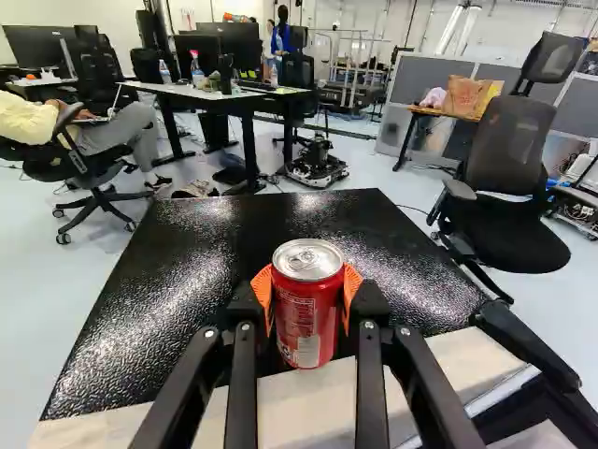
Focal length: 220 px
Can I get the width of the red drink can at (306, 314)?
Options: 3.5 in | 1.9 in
1.9 in

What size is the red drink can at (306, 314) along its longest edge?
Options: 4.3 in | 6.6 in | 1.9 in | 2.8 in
4.3 in

